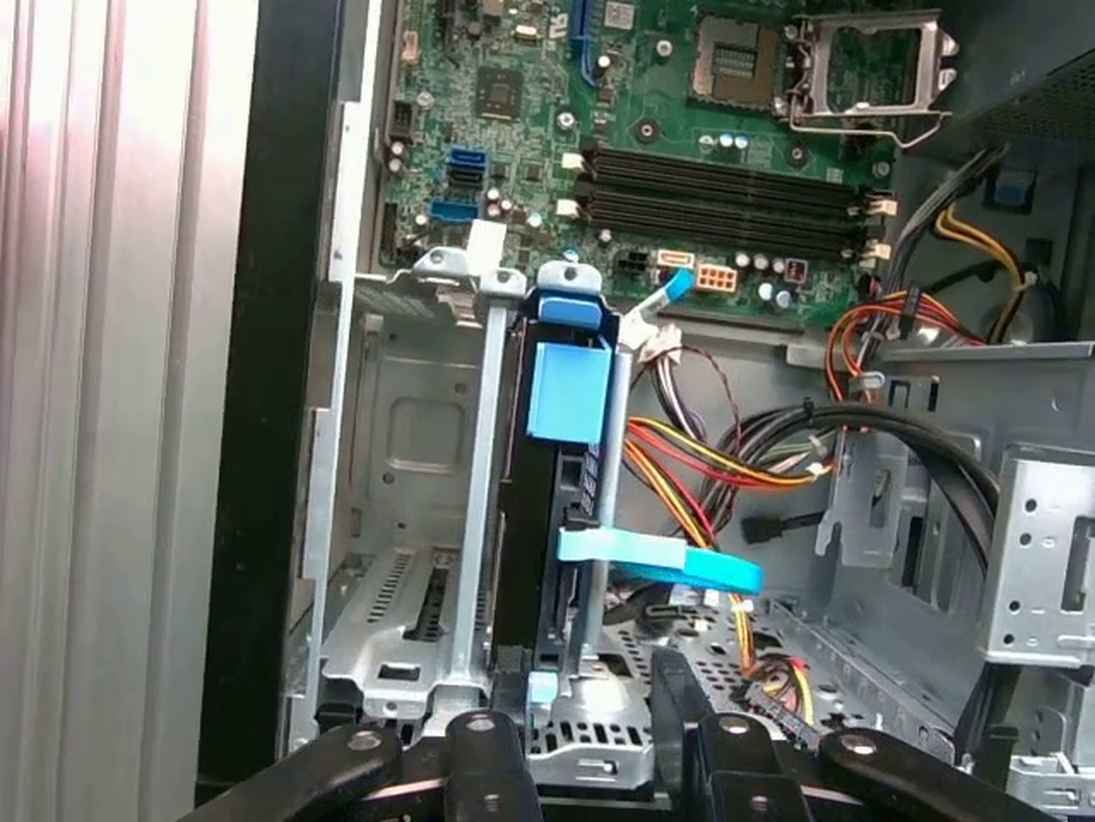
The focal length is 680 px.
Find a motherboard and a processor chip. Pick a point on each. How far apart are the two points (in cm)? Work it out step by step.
Motherboard: pixel (609, 127), depth: about 31.8 cm
Processor chip: pixel (497, 84), depth: about 31.0 cm
Offset in the image plane: about 5.5 cm
Depth offset = 31.8 - 31.0 = 0.8 cm
Straight-line distance = sqrt(offset in the image plane^2 + depth offset^2) = sqrt(5.5^2 + 0.8^2) = 5.6 cm
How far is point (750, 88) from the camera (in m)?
0.320
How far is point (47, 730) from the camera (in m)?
0.336
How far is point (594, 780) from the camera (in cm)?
18.2
